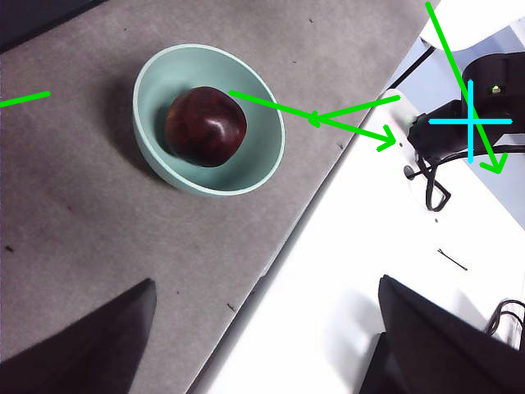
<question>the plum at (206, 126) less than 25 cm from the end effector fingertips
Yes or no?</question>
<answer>yes</answer>
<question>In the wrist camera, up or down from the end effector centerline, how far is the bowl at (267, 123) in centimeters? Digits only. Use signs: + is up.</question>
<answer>+1.9</answer>
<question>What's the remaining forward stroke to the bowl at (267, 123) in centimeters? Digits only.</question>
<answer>21.5</answer>
